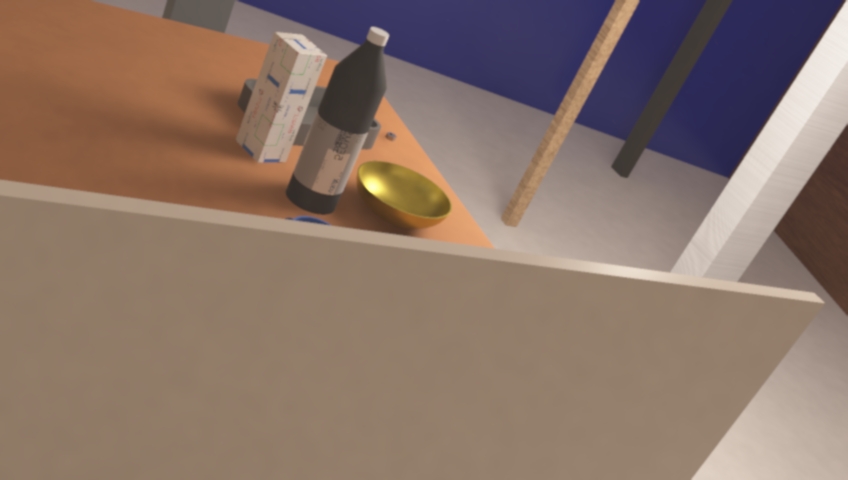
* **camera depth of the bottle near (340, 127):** 1.44 metres
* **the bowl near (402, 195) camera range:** 1.68 metres
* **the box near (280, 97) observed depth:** 1.53 metres
